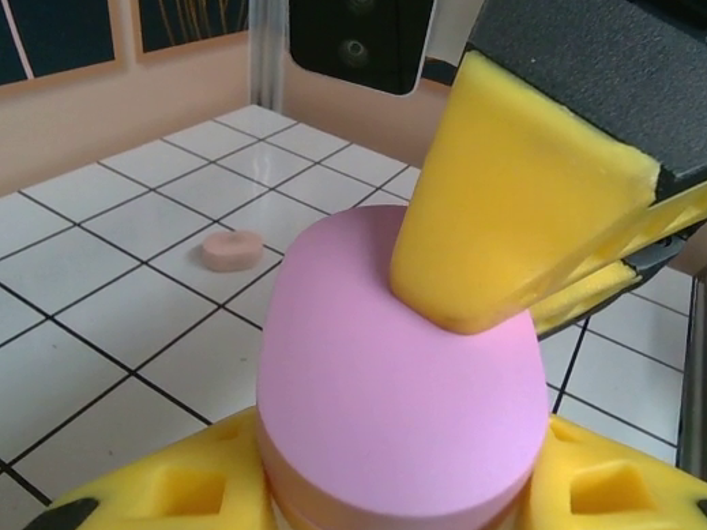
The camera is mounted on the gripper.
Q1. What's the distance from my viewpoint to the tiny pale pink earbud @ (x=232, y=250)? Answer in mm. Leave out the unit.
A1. 533

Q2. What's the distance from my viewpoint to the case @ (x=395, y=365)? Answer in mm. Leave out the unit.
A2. 72

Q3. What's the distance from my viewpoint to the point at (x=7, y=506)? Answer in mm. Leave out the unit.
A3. 344

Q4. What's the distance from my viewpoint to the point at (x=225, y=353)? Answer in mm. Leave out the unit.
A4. 460

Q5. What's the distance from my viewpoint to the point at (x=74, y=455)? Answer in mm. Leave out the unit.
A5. 374

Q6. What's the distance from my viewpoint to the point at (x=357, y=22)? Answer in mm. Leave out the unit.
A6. 144

